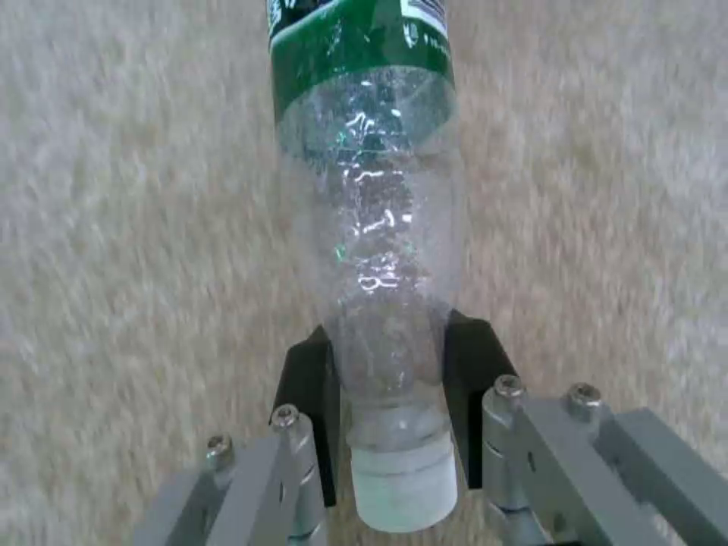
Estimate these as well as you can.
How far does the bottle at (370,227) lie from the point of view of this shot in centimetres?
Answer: Maybe 10.5 cm.
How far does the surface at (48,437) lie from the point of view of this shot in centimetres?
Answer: Maybe 11.3 cm.
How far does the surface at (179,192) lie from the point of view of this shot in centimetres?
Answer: Maybe 14.0 cm.
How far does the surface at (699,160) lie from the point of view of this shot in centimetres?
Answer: Maybe 19.8 cm.
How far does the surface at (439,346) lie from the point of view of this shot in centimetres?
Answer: Maybe 11.1 cm.
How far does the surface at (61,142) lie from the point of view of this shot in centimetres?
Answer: Maybe 13.7 cm.
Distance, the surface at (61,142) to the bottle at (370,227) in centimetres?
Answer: That's roughly 12.1 cm.
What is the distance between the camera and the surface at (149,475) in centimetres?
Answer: Estimated at 11.6 cm.
